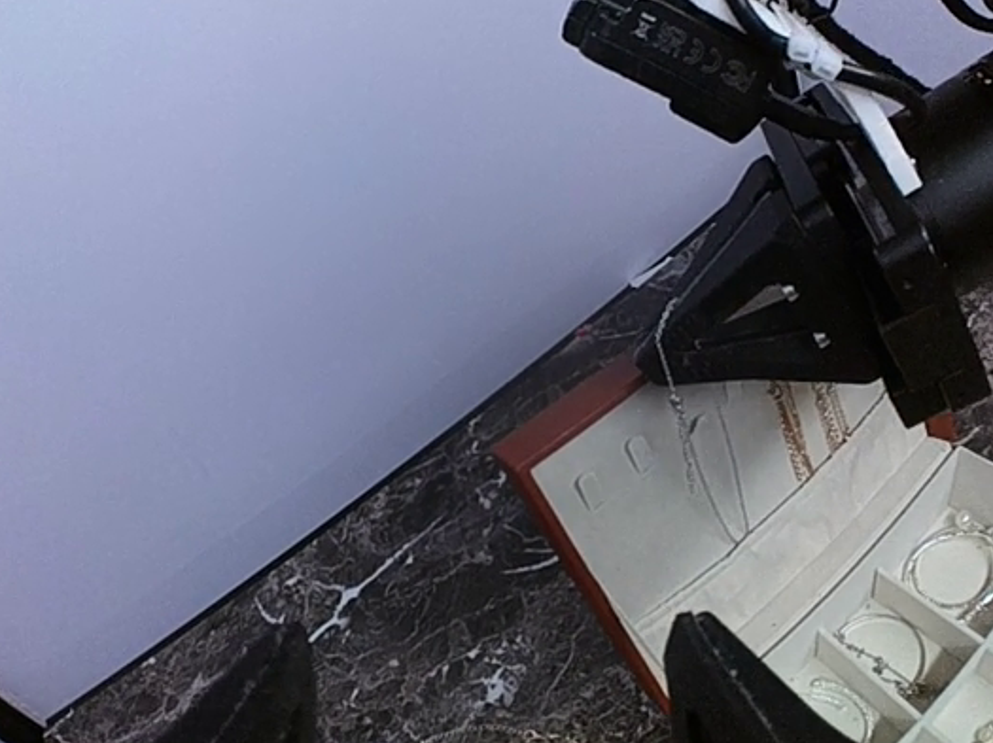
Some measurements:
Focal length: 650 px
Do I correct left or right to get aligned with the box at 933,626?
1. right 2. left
1.

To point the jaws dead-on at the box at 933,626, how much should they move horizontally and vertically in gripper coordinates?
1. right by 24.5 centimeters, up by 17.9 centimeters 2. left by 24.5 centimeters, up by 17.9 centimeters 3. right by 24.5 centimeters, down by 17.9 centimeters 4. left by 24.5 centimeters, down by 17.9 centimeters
3.

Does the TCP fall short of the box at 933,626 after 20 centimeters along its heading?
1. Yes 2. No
2.

